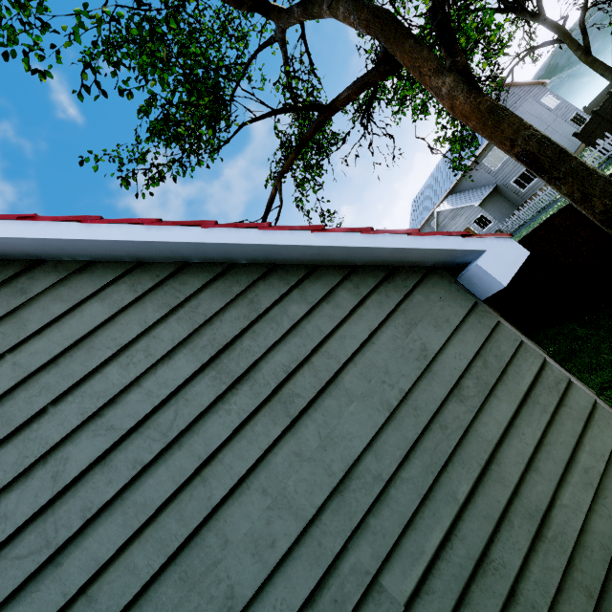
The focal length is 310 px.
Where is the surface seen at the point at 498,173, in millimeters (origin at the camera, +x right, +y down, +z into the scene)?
(16962, -11659, 26938)

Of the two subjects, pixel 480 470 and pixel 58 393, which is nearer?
pixel 58 393

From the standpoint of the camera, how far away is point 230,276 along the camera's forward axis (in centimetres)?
256

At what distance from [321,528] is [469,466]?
1162 millimetres

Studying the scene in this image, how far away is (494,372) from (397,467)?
1.16 m

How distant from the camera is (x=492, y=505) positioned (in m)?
2.16

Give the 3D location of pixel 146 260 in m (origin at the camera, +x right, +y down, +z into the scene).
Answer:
(-1.30, -0.37, 2.50)

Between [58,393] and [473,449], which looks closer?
[58,393]

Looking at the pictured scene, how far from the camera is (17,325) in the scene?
219 cm

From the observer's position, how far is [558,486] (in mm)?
2289

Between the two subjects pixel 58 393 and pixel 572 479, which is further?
pixel 572 479

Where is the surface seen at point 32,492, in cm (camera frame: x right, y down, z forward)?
(-165, 113, 185)

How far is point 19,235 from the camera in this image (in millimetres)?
2125

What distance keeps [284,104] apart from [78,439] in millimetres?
10425

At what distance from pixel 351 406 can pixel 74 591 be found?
1928 mm

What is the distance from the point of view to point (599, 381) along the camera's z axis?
5.38 meters

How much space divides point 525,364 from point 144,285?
323cm

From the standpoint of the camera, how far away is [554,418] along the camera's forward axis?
8.14 ft

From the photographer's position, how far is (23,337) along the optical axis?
7.07ft

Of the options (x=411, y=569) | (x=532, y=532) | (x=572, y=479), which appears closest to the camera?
(x=411, y=569)

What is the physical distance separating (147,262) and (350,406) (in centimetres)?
199

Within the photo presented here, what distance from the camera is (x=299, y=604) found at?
5.93ft

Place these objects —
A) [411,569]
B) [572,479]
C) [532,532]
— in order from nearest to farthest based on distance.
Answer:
[411,569] → [532,532] → [572,479]
